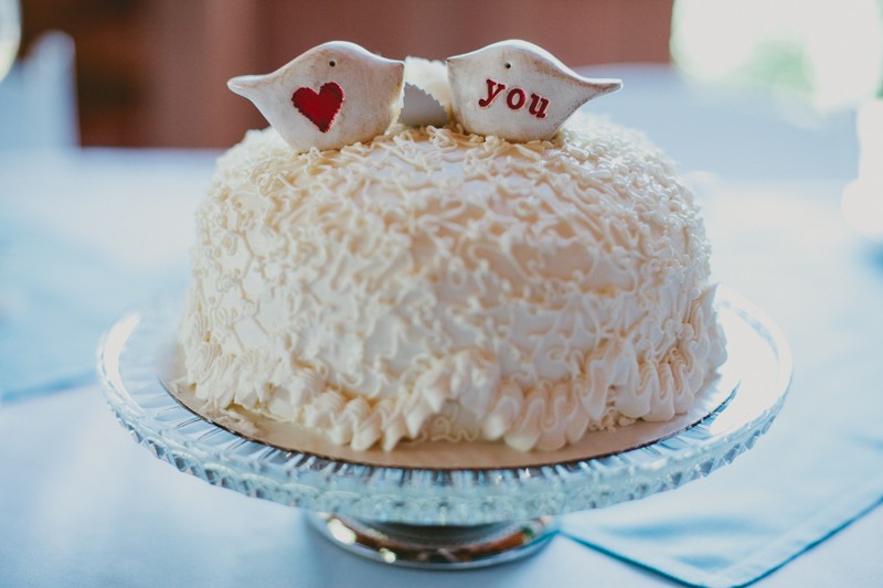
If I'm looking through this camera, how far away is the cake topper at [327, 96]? Its depth is about 60.9 centimeters.
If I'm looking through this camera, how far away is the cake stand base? Its depth is about 61.5 centimeters.
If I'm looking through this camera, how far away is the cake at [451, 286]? Its depth is about 56.8 centimeters.
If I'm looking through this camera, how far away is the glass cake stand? Its depth is about 53.8 centimeters.
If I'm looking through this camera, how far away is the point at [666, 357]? Its depth is about 61.9 centimeters.
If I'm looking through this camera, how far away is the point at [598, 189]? Its depth is about 60.7 centimeters.
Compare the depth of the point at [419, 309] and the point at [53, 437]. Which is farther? The point at [53, 437] is more distant.
